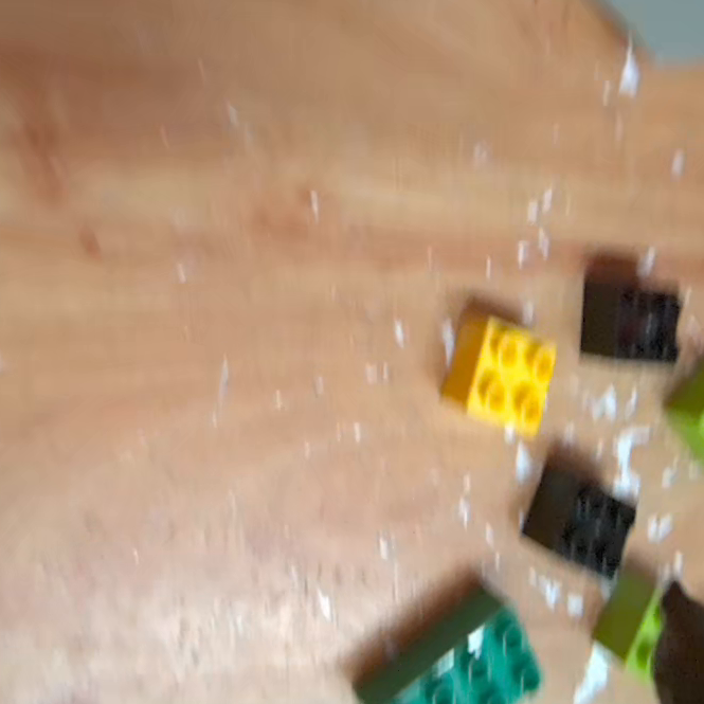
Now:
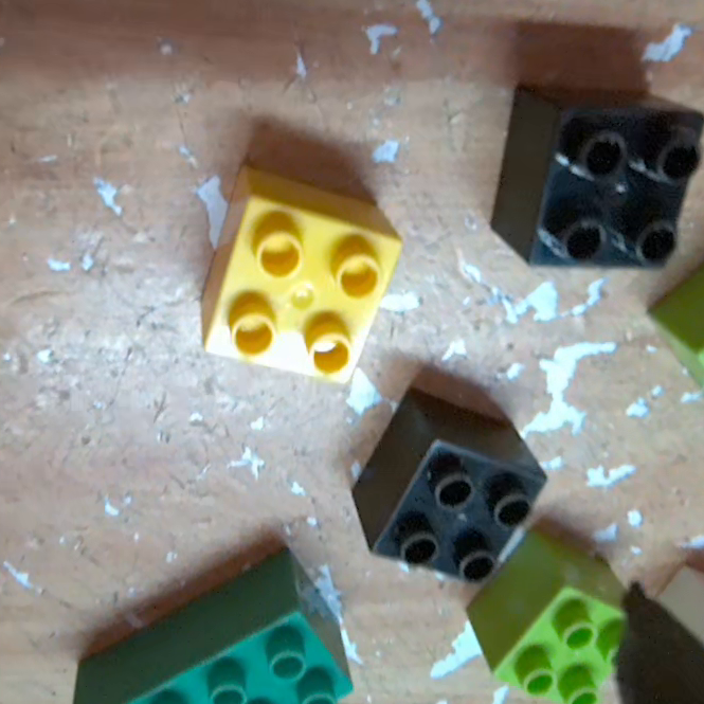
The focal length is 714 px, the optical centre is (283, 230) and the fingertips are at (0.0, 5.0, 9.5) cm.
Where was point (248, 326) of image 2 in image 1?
[493, 392]
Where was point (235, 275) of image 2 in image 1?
[484, 362]
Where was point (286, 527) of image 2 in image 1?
[481, 565]
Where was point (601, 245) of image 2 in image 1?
[647, 353]
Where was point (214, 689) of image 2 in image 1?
[465, 670]
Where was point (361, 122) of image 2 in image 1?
[517, 295]
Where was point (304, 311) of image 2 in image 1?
[515, 385]
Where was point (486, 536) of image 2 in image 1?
[612, 542]
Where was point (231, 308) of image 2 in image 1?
[482, 382]
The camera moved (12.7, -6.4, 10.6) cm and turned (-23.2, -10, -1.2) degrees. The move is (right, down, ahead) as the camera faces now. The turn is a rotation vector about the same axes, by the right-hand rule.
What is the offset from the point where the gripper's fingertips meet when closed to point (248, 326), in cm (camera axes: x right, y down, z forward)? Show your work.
Match in image 1: (493, 392)
Lens distortion: small
Without the rotation = (493, 392) rotated by (23.2, 10, 1.2) degrees = (635, 105)
Parallax in x = 635 − 248 = 387 px
Pixels from centre = 635 − 283 = 352 px
Depth = (focal length × move right − pixels from centre × move ahead) / parallax = (714 × 12.7 − 352 × 10.6) / 387 = (9067.8 − 3731.2) / 387 = 5336.6 / 387 = 13.8 cm
Right of the camera ≈ -0.7 cm
Down from the camera ≈ 1.7 cm
From the fingertips = (right, down, depth) − fingertips = (-0.7, 1.7, 13.8) − (0.0, 5.0, 9.5) = (-0.7, -3.3, 4.3) cm
Between the fingers? no
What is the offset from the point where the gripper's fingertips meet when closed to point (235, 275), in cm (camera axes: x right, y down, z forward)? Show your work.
Match in image 1: (484, 362)
Lens distortion: small
Without the rotation = (484, 362) rotated by (23.2, 10, 1.2) degrees = (631, 73)
Parallax in x = 631 − 235 = 396 px
Pixels from centre = 631 − 283 = 348 px
Depth = (focal length × move right − pixels from centre × move ahead) / parallax = (714 × 12.7 − 348 × 10.6) / 396 = (9067.8 − 3688.8) / 396 = 5379 / 396 = 13.6 cm
Right of the camera = (x − centre x) × depth / focal length = (235 − 283) × 13.6 / 714 = -0.9 cm
Down from the camera = (y − centre y) × depth / focal length = (275 − 230) × 13.6 / 714 = 0.9 cm
From the fingertips = (right, down, depth) − fingertips = (-0.9, 0.9, 13.6) − (0.0, 5.0, 9.5) = (-0.9, -4.1, 4.1) cm
Between the fingers? no
